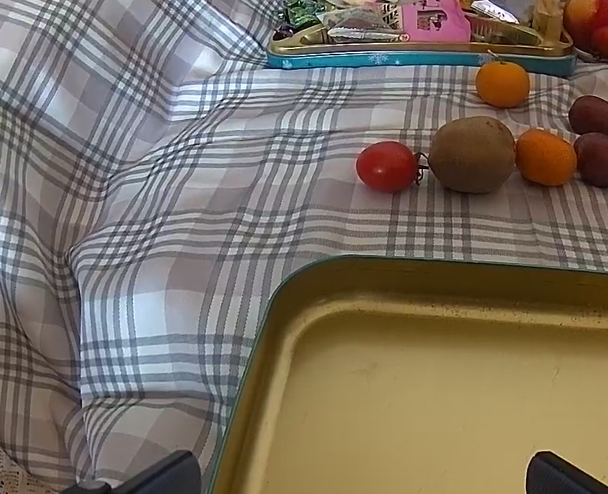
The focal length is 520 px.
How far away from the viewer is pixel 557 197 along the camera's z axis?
30.7cm

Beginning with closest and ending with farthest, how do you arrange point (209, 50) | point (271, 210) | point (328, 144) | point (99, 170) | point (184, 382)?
point (184, 382)
point (271, 210)
point (328, 144)
point (99, 170)
point (209, 50)

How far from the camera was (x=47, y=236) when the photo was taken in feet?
1.270

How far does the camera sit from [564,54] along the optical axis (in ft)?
1.398

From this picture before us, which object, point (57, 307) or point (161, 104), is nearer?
point (57, 307)

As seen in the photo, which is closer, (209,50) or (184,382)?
(184,382)

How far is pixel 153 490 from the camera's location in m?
0.104

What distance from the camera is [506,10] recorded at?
0.459m

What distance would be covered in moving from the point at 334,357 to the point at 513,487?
10.6 cm

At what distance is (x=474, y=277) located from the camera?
0.254m

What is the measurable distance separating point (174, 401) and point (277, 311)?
0.285 feet

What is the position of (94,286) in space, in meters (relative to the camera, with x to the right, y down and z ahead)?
(-0.137, 0.021, 0.317)

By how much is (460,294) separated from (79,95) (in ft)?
1.132

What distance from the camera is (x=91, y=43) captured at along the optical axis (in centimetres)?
39.6

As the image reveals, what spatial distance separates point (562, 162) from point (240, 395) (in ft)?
0.792

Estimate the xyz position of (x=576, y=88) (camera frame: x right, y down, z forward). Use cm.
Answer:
(23.4, -15.0, 39.9)

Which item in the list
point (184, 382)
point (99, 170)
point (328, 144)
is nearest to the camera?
point (184, 382)

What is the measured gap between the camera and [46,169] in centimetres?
38.8

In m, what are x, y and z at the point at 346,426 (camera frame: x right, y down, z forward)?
(0.018, 0.081, 0.222)

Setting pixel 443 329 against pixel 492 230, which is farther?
pixel 492 230

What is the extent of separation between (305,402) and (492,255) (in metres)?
0.132

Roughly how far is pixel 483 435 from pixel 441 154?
0.564 feet

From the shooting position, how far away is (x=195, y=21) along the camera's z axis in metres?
0.488
